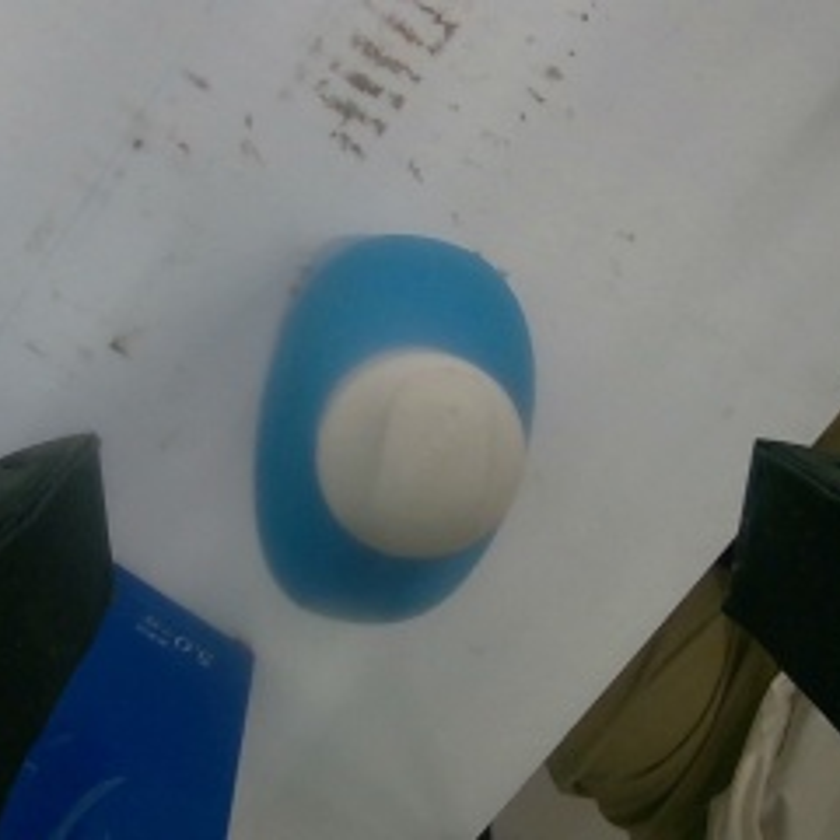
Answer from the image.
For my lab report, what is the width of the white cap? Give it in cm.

Looks like 3.1 centimetres.

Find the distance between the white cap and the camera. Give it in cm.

It's roughly 11.0 centimetres from the lens.

